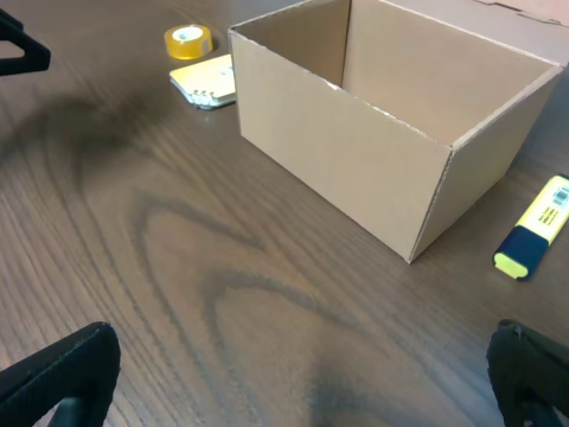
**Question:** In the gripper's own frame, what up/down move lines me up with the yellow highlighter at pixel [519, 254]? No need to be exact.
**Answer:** down by 6 cm

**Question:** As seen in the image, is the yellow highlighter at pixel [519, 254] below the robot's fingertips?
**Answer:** no

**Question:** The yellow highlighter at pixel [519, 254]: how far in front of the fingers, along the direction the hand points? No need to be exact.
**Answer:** ~15 cm

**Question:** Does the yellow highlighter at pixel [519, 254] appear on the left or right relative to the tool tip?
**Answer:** right

